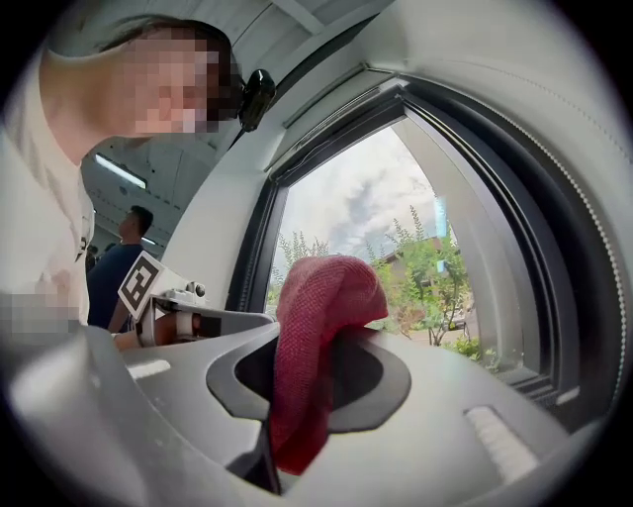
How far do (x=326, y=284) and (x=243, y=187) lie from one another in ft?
2.327

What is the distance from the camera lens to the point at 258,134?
75.8cm

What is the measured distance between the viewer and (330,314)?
0.073m

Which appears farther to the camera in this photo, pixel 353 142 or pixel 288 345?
pixel 353 142

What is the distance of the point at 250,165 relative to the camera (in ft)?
2.193

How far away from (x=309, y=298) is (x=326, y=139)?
0.656 m

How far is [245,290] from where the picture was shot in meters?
0.480

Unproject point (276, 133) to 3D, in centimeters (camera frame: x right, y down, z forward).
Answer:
(-28.8, -85.3, 89.6)

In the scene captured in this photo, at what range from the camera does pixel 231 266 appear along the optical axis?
498mm

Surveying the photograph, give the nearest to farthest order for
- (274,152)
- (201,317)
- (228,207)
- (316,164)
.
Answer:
1. (201,317)
2. (228,207)
3. (316,164)
4. (274,152)

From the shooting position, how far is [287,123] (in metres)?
0.958

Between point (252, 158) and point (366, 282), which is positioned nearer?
point (366, 282)

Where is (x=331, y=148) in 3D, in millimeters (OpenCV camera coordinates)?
(65, -440, 562)

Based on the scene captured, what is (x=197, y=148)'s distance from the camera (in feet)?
4.231

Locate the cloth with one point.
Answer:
(317, 347)

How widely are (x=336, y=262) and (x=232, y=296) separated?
514 mm

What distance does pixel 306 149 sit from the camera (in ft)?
1.909

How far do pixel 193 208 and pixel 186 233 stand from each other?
0.312ft
